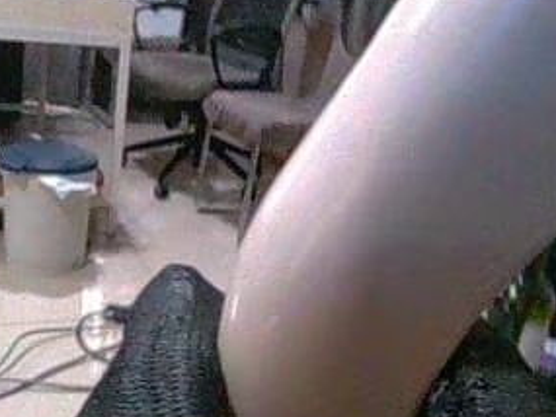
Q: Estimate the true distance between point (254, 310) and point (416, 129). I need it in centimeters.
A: roughly 2.2 cm
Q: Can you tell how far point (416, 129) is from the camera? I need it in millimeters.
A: roughly 67 mm
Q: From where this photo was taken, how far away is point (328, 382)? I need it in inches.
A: roughly 2.7 in
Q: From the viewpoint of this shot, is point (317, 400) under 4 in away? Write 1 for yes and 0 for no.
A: 1
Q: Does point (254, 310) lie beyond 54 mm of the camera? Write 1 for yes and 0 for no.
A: 1
